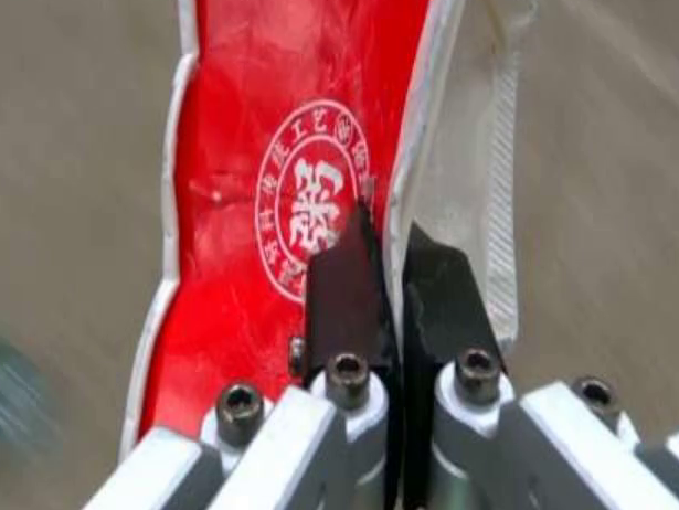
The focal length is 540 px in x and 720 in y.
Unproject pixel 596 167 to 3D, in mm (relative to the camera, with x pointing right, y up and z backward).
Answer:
(310, 80, -654)

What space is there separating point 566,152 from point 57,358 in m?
0.616

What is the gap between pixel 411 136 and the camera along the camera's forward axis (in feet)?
0.332

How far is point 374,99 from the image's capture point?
13.0 centimetres

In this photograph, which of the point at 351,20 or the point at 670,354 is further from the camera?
the point at 670,354

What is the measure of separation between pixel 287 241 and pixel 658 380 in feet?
1.591

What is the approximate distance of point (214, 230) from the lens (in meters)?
0.145

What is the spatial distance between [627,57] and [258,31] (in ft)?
2.525

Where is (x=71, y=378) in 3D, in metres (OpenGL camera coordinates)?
(-0.277, -0.095, -0.550)

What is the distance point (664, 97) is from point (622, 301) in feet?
0.939

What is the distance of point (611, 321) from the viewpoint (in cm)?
53.7

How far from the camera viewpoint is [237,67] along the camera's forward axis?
14.5 cm

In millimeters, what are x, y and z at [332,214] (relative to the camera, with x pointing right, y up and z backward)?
(-2, 7, -132)

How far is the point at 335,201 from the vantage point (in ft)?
0.434

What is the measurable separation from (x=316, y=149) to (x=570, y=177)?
588 millimetres

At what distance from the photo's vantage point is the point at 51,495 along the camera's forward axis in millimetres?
485

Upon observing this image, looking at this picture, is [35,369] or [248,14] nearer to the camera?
[248,14]

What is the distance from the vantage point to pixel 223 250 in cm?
14.4

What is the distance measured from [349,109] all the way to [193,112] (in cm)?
4.5

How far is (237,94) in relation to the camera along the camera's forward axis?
0.145 meters

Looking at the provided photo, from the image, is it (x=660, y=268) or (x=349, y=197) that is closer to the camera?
(x=349, y=197)
